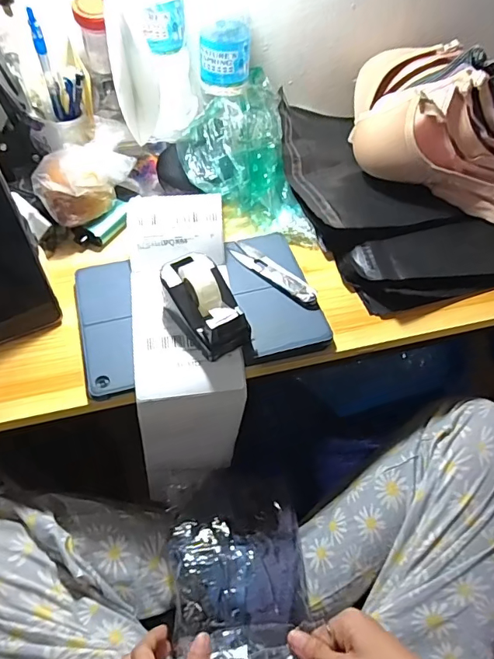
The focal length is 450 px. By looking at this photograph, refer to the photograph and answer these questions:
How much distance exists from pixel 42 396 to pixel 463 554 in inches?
17.16

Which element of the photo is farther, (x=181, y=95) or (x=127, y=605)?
(x=181, y=95)

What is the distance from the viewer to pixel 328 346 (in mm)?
460

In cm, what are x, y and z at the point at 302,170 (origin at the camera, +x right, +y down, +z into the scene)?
(7.2, -20.5, 58.4)

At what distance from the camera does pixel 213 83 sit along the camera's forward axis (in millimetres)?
553

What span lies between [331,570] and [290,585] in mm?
60

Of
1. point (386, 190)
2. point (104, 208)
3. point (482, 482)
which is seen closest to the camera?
point (482, 482)

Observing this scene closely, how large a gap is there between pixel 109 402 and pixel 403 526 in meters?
0.328

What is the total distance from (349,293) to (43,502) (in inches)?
15.17

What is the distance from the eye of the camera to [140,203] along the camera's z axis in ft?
1.636

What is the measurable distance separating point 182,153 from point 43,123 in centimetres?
15.7

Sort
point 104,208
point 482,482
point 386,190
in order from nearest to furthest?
1. point 482,482
2. point 104,208
3. point 386,190

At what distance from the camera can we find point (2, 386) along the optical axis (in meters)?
0.424

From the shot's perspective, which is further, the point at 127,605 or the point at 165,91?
the point at 165,91

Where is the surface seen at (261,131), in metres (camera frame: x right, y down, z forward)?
(0.018, -0.243, 0.555)

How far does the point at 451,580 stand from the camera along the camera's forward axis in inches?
17.34

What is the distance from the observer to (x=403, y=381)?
72.6cm

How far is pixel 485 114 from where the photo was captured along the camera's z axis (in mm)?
529

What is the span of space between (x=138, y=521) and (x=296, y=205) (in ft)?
1.337

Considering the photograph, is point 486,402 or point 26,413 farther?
point 486,402

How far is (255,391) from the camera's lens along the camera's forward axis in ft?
1.988

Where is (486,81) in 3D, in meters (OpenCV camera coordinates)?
(0.264, -0.274, 0.498)

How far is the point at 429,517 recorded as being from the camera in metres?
0.468
